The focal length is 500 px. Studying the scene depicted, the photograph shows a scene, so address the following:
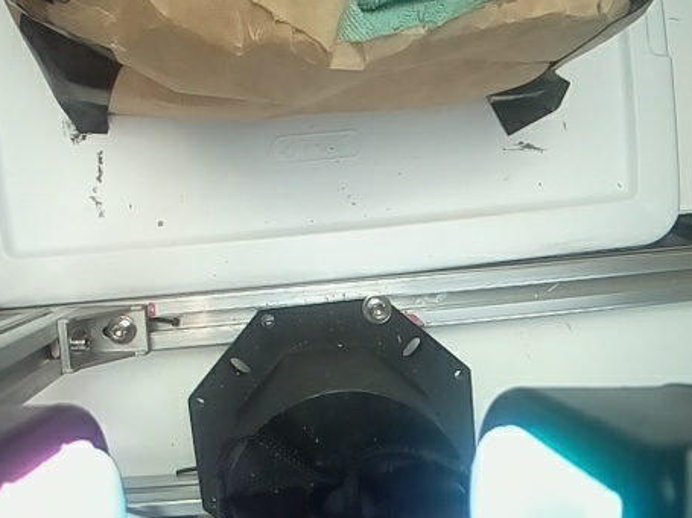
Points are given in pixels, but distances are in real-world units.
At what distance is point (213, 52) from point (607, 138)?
9.69 inches

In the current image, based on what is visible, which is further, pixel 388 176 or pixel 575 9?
pixel 388 176

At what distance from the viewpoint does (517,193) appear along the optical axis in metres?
0.30

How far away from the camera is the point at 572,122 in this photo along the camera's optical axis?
30.3cm

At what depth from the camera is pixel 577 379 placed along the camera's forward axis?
305mm

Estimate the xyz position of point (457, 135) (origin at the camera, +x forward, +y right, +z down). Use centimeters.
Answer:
(29.4, 6.3, -7.0)

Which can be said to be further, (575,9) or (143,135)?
(143,135)

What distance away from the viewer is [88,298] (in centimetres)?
26.9

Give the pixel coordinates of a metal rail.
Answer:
[213,316]

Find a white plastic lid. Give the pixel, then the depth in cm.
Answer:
(317, 193), 28.3 cm

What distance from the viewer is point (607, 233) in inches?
12.08

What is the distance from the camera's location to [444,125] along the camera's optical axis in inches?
11.51

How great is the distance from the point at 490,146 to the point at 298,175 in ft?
0.36

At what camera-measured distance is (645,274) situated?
0.31 m

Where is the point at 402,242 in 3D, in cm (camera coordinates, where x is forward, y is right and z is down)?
(29.0, 3.2, -0.9)

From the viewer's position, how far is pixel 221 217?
27.7 cm

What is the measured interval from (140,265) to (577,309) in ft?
0.83

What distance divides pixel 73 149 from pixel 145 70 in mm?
122
